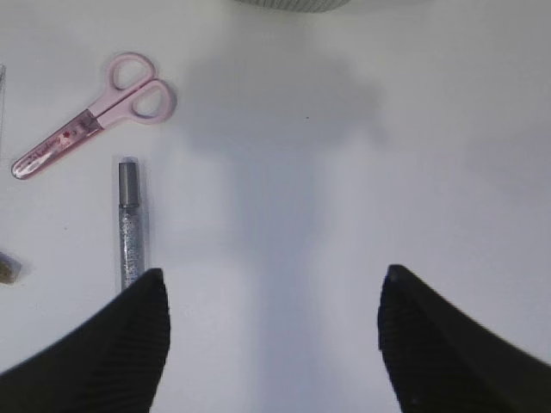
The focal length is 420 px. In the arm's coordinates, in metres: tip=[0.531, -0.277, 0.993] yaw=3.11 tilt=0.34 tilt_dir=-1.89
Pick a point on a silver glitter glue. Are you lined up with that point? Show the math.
Silver glitter glue: pixel (128, 224)
Going straight down, the gripper lands at: (241, 198)
Offset right in the image ≈ -0.080 m
Offset up in the image ≈ -0.018 m
Image right, in the arm's axes = (cos(yaw), sin(yaw)) = (cos(3.11), sin(3.11)) = (-1.000, 0.032)
Image up, in the arm's axes = (-sin(yaw), cos(yaw)) = (-0.032, -1.000)
Move = offset right * image right + offset up * image up = -0.080 * (-1.000, 0.032) + (-0.018) * (-0.032, -1.000) = (0.081, 0.015) m
Goal = tip + move = (0.531, -0.277) + (0.081, 0.015) = (0.612, -0.262) m
Length of the move = sqrt(0.081^2 + 0.015^2) = 0.082 m
Lined up (within 0.02 m)? 0.082 >= 0.02, so no
